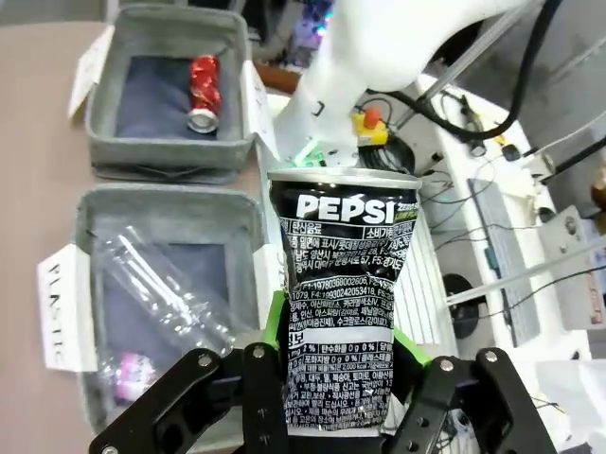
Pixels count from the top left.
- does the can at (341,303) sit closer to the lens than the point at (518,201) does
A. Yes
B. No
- A
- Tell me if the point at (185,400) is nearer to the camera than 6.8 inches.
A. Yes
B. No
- A
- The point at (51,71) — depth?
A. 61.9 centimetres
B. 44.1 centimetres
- B
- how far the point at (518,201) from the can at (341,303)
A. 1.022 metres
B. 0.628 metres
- A
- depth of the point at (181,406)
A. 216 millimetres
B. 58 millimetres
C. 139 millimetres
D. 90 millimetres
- D
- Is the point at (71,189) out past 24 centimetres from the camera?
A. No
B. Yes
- B
